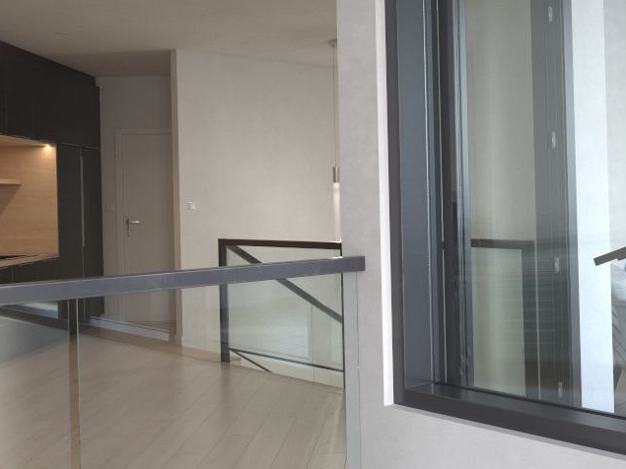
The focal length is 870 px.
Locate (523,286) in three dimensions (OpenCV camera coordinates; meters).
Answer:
(0.65, 0.16, 2.67)

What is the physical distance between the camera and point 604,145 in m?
2.43

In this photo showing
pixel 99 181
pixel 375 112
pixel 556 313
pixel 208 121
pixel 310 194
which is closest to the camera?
pixel 556 313

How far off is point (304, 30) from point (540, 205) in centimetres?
487

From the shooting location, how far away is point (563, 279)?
2559 mm

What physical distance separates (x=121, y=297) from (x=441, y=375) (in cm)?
113

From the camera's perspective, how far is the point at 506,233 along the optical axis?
8.92 ft

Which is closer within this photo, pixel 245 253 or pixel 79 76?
pixel 245 253

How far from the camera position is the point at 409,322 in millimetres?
2934

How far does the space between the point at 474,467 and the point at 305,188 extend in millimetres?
6444

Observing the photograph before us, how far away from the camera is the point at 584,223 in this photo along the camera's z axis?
2.49 meters

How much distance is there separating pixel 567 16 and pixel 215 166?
6.02 m

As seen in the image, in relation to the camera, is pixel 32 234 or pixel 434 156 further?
pixel 32 234

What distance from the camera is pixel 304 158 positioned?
894 cm

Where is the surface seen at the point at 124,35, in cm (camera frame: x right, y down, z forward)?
(-156, -165, 735)

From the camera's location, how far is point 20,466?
2.30 metres

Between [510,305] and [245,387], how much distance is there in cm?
86

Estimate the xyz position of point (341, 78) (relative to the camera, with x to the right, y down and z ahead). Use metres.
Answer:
(0.10, -0.55, 3.05)

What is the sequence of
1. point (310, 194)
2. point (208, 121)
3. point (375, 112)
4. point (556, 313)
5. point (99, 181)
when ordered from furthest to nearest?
point (99, 181)
point (310, 194)
point (208, 121)
point (375, 112)
point (556, 313)

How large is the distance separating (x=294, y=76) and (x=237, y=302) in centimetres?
641

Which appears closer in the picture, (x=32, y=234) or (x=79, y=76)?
(x=32, y=234)

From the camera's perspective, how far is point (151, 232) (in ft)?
31.9

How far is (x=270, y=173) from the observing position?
342 inches
